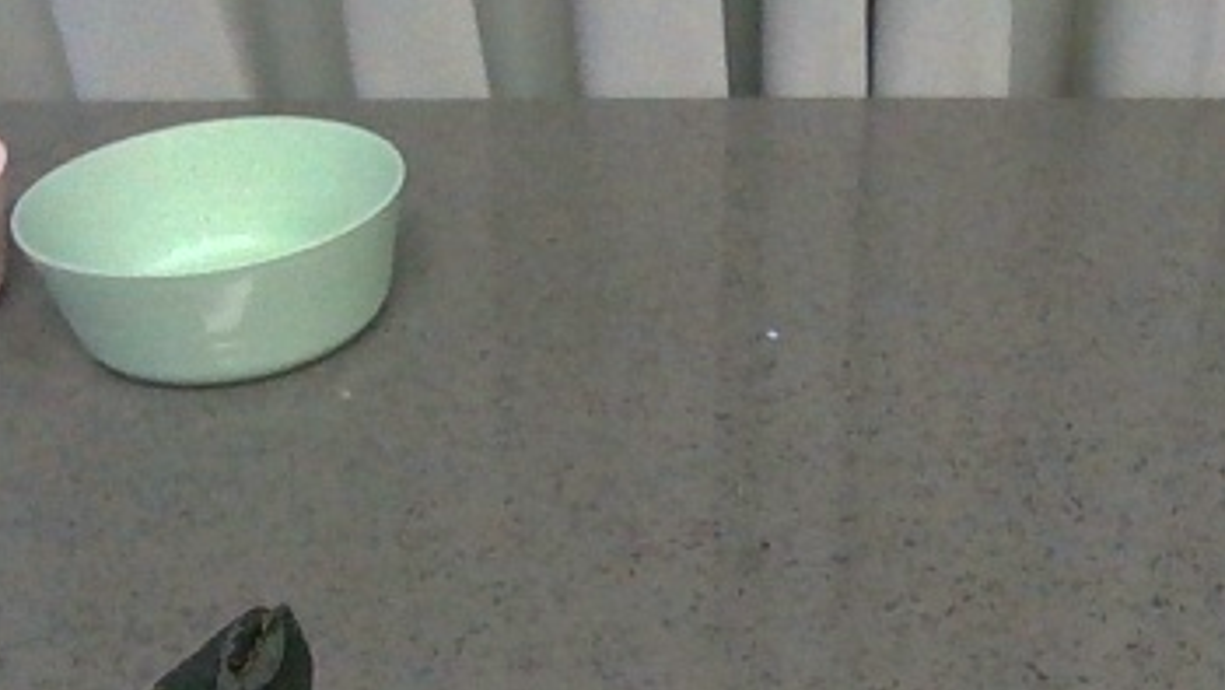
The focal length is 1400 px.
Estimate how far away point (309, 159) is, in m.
0.493
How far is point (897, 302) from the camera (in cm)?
46.5
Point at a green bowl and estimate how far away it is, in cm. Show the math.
Location: (204, 295)
Edge pixels: (42, 274), (393, 230)
Size in the image = √((393 − 42)² + (274 − 230)²) = 354 px
Actual size ≈ 10.0 cm
Depth = focal length × actual size / size in the image = 1400 × 10.0 / 354 = 39.5 cm
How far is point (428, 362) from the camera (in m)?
0.435
